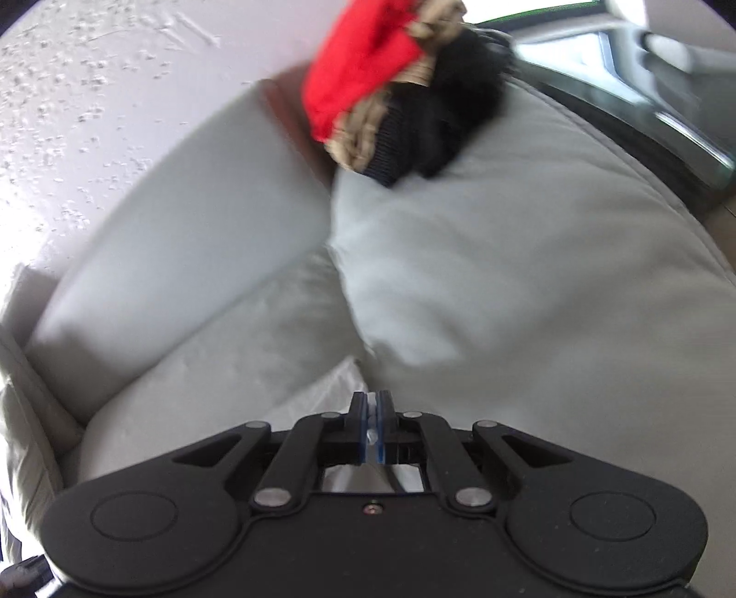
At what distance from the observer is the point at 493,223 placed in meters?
0.246

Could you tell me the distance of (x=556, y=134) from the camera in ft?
0.843

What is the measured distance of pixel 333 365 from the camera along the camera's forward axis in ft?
1.164

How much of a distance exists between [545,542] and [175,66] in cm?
68.5

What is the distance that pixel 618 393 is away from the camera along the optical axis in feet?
0.495

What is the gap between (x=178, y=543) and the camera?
0.130 ft

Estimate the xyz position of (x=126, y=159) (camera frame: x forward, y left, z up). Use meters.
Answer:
(0.476, 0.481, 0.308)

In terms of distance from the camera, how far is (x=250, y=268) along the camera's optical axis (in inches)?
20.24

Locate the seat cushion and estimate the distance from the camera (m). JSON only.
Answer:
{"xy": [207, 376], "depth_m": 0.441}

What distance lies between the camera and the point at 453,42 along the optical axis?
0.264m

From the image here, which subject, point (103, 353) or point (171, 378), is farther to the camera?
point (103, 353)

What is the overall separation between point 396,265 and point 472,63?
237mm

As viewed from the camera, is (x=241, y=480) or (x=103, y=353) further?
(x=103, y=353)

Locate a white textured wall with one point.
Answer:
[92, 92]

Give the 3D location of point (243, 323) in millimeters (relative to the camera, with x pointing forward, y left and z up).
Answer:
(462, 189, -5)

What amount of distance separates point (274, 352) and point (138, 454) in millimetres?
327

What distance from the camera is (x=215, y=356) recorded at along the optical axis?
0.455 meters

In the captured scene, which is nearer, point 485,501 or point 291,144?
point 485,501

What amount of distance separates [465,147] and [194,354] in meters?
0.475
